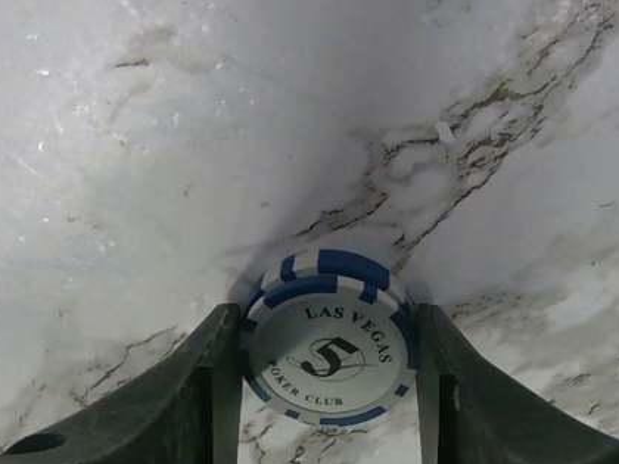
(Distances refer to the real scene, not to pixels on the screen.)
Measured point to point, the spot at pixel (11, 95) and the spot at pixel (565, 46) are 10.9 cm apart.
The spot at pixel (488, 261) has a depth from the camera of 14.1 cm.
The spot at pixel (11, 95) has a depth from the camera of 13.3 cm.
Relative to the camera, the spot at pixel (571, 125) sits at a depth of 12.4 cm.
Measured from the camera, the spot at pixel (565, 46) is 11.7 cm away.
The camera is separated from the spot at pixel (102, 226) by 14.5 cm.
